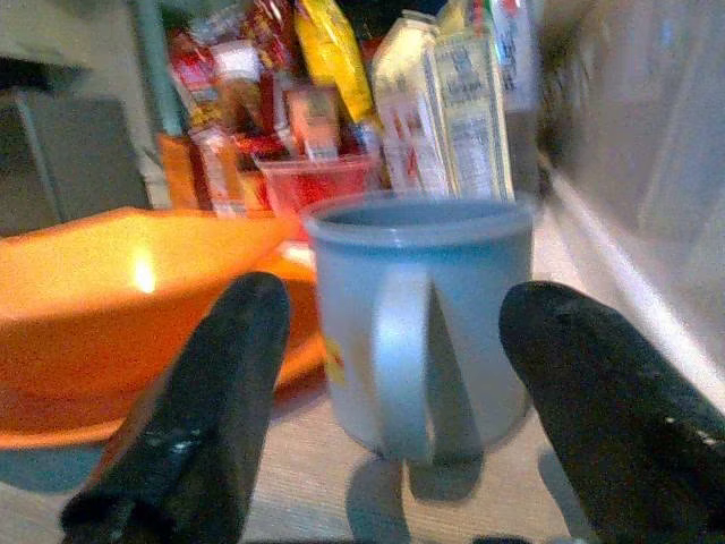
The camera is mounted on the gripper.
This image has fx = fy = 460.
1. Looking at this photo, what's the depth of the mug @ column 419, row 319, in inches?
4.4 inches
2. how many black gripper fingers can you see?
there are two black gripper fingers.
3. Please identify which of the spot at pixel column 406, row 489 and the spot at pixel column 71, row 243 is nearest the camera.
the spot at pixel column 406, row 489
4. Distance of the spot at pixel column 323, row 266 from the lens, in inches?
5.9 inches
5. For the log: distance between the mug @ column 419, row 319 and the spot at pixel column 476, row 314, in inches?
1.0 inches
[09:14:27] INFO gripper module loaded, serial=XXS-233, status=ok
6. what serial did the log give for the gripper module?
the log gives the serial as XXS-233.
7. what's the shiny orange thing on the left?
an orange bowl
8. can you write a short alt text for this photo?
a blurry close-up of a gripper reaching around a pale blue mug, with an orange bowl and food packages nearby.
